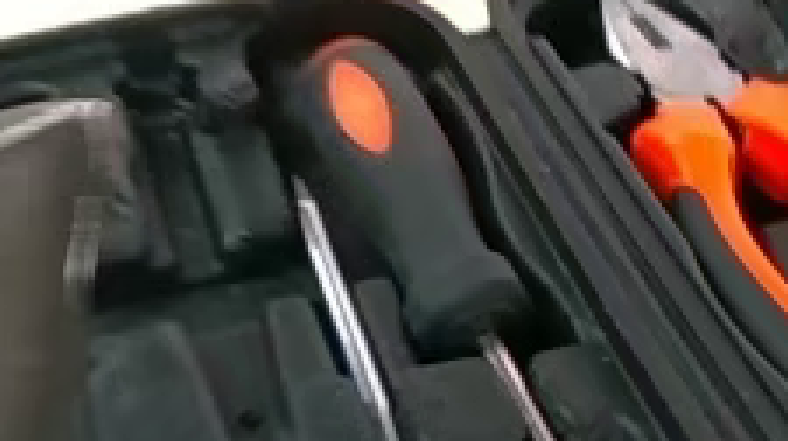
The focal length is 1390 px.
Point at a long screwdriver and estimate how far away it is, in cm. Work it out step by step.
Location: (383, 152)
Edges: (411, 332), (517, 277)
Apparent size = √((517 − 411)² + (332 − 277)²) = 119 px
Physical size ≈ 2.1 cm
Depth = focal length × physical size / apparent size = 1390 × 2.1 / 119 = 24.5 cm
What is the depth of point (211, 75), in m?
0.298
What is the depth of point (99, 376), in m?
0.229
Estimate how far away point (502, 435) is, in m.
0.219
